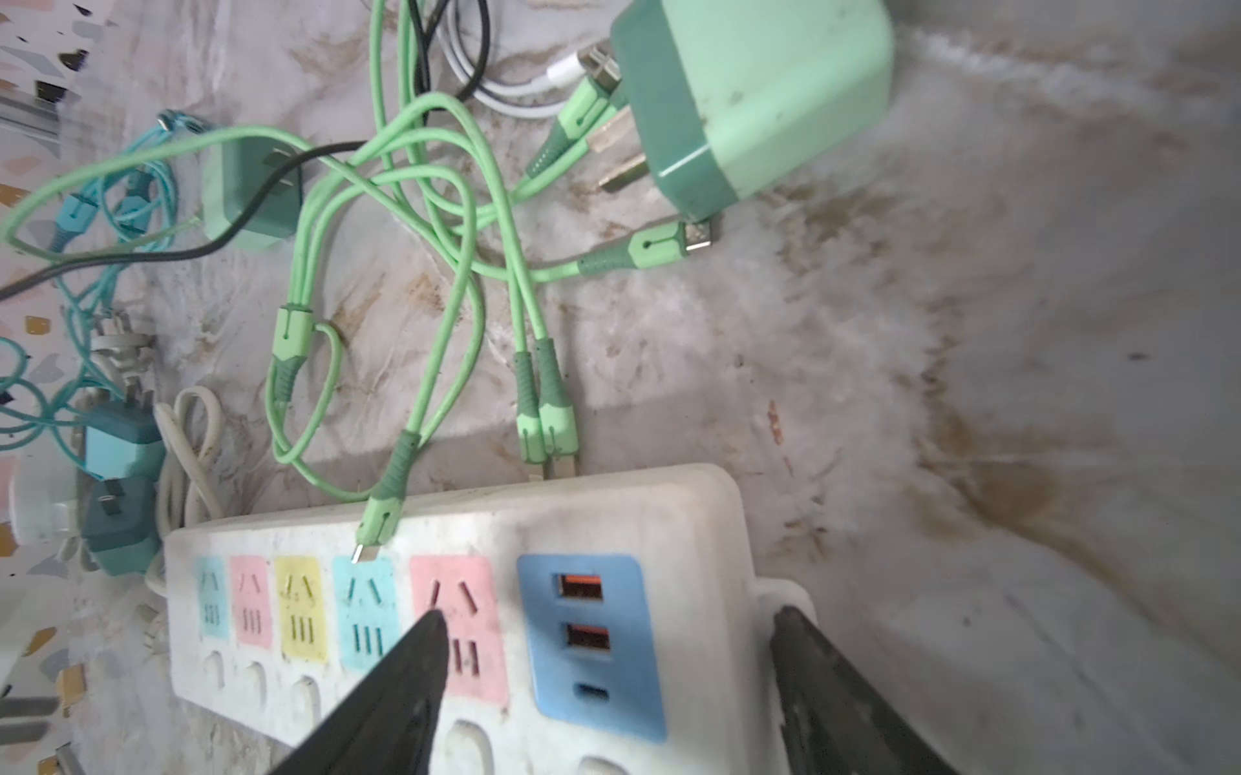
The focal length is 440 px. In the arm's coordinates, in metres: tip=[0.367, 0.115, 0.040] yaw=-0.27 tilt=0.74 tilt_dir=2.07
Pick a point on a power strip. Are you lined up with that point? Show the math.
Power strip: pixel (592, 585)
Going straight down, the gripper lands at: (613, 632)
Offset right in the picture ≈ -0.003 m
Offset up in the picture ≈ 0.011 m
Picture right, in the arm's axes = (cos(yaw), sin(yaw)) = (cos(-0.27), sin(-0.27)) = (0.964, -0.267)
Picture up, in the arm's axes = (-sin(yaw), cos(yaw)) = (0.267, 0.964)
Move = offset right × picture right + offset up × picture up = -0.003 × (0.964, -0.267) + 0.011 × (0.267, 0.964) = (0.000, 0.011) m
Target = tip + move = (0.367, 0.115) + (0.000, 0.011) = (0.367, 0.126) m
Distance to move = √(0.000² + 0.011²) = 0.011 m
Lined up (within 0.02 m)? 0.011 < 0.02, so yes
